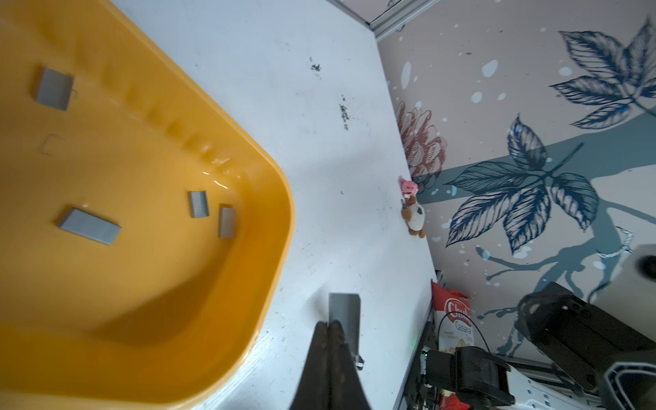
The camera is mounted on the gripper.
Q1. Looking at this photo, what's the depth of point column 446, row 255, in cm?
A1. Maybe 73.0 cm.

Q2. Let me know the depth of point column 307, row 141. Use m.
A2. Point column 307, row 141 sits about 0.341 m away.

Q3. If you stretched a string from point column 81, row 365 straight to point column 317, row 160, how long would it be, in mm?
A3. It comes to 293 mm.

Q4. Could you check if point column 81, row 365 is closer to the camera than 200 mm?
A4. yes

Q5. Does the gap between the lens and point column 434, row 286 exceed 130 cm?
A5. no

